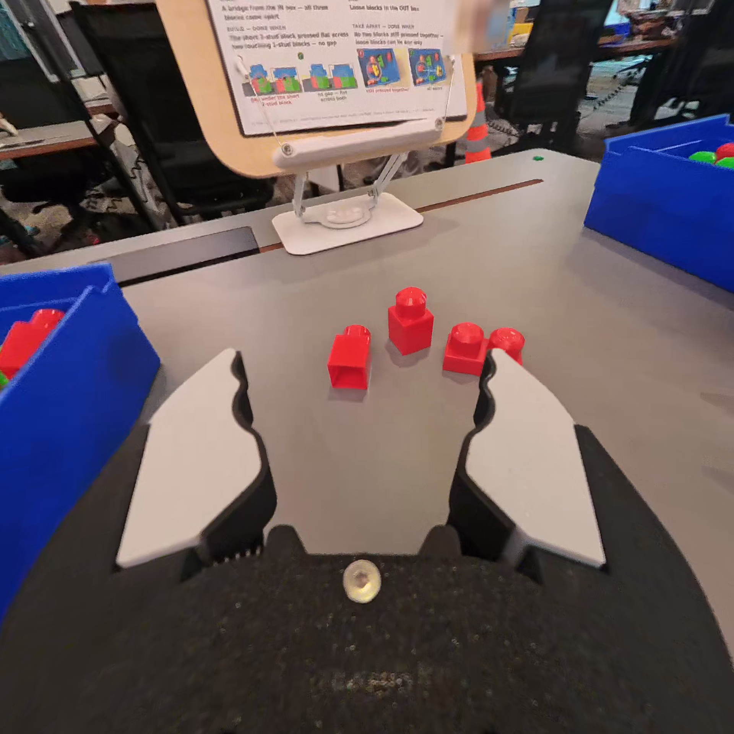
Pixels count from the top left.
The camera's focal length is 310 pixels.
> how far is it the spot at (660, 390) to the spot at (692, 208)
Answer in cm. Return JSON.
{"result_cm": 22.7}
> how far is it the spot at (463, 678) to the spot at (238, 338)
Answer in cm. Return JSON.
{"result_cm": 33.6}
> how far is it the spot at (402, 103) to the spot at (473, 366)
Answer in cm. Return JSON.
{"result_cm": 33.9}
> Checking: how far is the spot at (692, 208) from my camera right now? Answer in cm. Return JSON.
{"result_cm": 32.5}
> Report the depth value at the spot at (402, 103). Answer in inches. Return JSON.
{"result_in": 14.7}
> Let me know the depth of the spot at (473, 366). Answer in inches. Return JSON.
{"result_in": 10.5}
